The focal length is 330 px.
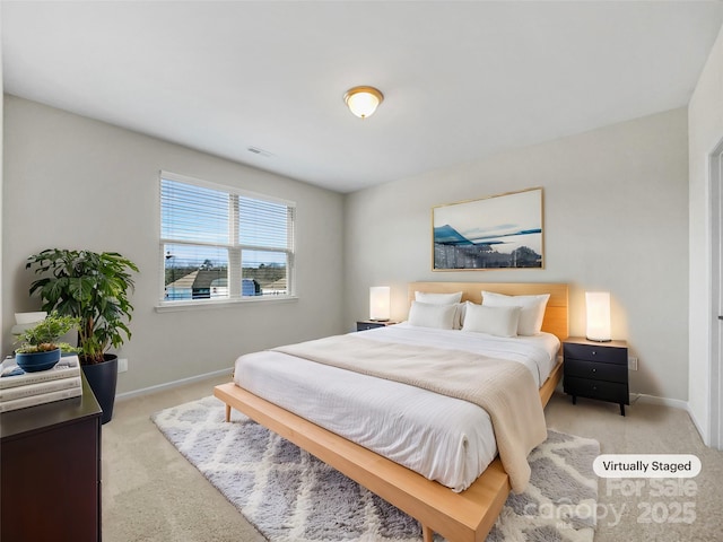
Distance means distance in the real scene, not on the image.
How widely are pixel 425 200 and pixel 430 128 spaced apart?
4.51ft

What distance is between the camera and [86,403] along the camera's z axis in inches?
45.5

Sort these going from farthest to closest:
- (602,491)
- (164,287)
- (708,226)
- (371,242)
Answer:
(371,242) > (164,287) > (708,226) > (602,491)

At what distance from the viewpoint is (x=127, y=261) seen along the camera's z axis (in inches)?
113

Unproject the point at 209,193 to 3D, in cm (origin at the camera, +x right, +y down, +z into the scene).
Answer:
(-176, -89, 381)

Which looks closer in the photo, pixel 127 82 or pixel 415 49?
pixel 415 49

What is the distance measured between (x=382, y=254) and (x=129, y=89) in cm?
337

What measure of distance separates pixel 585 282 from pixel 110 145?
15.5 ft

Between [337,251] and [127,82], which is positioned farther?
[337,251]

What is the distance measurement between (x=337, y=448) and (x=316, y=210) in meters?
3.80

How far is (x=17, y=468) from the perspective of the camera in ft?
3.04

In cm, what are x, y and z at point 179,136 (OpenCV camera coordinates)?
(-182, -135, 329)

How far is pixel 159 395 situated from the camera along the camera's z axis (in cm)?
322

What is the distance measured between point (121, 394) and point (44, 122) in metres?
2.44

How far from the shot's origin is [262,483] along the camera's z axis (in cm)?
189

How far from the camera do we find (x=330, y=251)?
5223 millimetres

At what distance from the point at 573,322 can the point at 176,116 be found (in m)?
4.22

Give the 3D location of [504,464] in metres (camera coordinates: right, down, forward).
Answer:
(0.67, 0.91, 1.55)

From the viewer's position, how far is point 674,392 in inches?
112

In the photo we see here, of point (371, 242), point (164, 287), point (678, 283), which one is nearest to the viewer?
point (678, 283)

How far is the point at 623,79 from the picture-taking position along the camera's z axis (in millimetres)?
2387

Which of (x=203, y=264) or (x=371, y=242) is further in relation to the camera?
(x=371, y=242)

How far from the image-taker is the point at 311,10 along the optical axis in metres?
1.76
